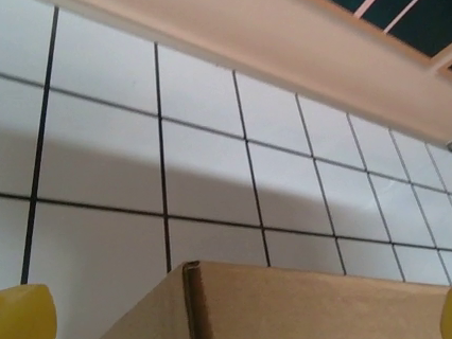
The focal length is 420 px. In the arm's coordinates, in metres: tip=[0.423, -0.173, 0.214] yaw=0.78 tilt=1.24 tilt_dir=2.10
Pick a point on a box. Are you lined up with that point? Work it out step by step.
Box: at (224, 334)
Going straight down, the gripper lands: below the picture
Gap right in the picture ≈ 0.023 m
Gap up in the picture ≈ 0.009 m
Picture right, in the arm's axes = (cos(yaw), sin(yaw)) = (cos(0.78), sin(0.78)) = (0.711, 0.703)
Picture up, in the arm's axes = (-sin(yaw), cos(yaw)) = (-0.703, 0.711)
Move = gap right * picture right + gap up * picture up = 0.023 * (0.711, 0.703) + 0.009 * (-0.703, 0.711) = (0.010, 0.023) m
Goal = tip + move = (0.423, -0.173) + (0.010, 0.023) = (0.433, -0.150) m
Distance to move = sqrt(0.010^2 + 0.023^2) = 0.025 m
Lined up (within 0.02 m)? 0.025 >= 0.02, so no
